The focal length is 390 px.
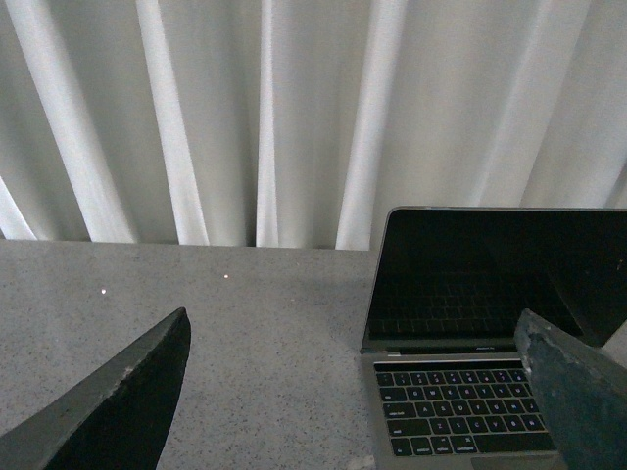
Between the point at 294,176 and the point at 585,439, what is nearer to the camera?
the point at 585,439

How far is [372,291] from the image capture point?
14.95 inches

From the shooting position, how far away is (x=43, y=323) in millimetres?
478

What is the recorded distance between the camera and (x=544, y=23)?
44.3cm

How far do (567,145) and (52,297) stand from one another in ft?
2.484

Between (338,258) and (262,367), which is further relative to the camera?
(338,258)

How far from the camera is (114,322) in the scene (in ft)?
1.593

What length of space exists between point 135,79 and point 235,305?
330 mm

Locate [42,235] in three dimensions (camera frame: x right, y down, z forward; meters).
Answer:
(-0.442, -0.010, 0.634)

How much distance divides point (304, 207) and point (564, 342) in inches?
20.96

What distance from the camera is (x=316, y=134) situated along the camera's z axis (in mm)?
561

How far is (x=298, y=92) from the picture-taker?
50.1cm

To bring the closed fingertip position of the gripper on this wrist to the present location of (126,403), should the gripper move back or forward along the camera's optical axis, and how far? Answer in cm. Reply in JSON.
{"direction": "back", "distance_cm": 3.1}

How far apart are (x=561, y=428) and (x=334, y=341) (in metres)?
0.404

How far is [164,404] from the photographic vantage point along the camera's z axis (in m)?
0.085

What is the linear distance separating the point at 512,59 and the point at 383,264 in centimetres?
33.3

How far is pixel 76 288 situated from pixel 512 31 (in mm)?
655

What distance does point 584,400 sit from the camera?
7.7 cm

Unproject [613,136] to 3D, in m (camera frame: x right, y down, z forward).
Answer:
(0.414, -0.144, 0.533)

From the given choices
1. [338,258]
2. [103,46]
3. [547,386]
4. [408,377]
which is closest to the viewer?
[547,386]

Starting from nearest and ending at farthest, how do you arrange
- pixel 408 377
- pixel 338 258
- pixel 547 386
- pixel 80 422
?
pixel 80 422
pixel 547 386
pixel 408 377
pixel 338 258

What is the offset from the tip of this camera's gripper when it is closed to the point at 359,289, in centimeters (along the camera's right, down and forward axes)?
(5.8, 4.8, 46.2)

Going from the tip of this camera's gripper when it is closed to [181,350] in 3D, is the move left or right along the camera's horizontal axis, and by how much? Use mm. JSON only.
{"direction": "left", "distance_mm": 40}

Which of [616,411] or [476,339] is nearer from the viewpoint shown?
[616,411]

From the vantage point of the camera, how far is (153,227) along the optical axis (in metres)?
0.657

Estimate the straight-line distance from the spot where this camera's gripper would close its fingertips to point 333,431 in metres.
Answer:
0.322

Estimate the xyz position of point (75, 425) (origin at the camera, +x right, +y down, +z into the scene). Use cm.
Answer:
(-3.8, 2.9, 6.1)
